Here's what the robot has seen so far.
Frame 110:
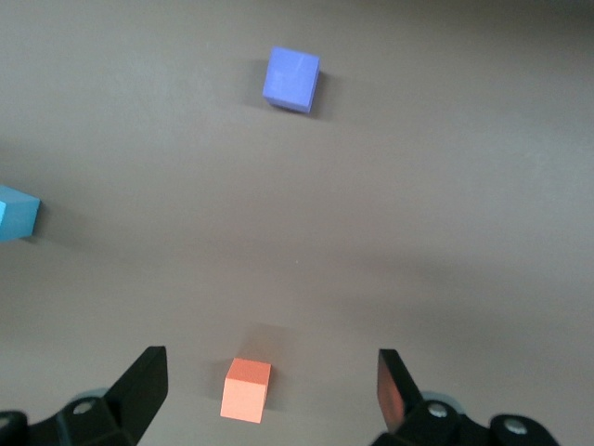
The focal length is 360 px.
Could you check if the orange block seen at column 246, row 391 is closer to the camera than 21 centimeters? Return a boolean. False
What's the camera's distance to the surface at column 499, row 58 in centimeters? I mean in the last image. Around 48.4 centimeters
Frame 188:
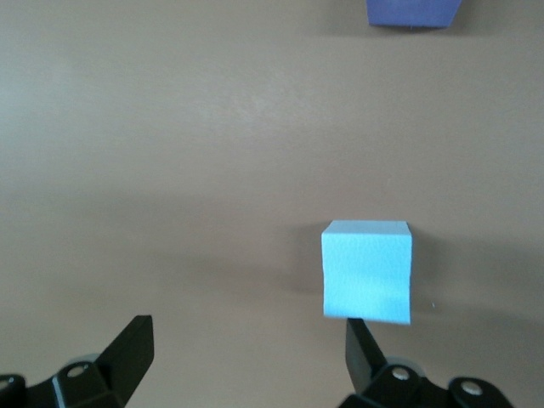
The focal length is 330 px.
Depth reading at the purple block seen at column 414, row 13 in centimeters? Around 22.7 centimeters
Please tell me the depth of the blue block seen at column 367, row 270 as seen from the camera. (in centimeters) Around 21.8 centimeters
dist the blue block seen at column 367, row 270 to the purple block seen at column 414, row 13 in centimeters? Around 18.1 centimeters
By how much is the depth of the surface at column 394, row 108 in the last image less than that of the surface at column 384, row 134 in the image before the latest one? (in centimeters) 24.4 centimeters
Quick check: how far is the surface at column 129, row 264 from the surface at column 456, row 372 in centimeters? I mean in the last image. Around 32.9 centimeters
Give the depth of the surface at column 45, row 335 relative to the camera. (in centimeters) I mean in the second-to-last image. Around 58.0 centimeters
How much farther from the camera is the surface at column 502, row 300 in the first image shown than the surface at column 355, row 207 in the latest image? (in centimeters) 26.1 centimeters
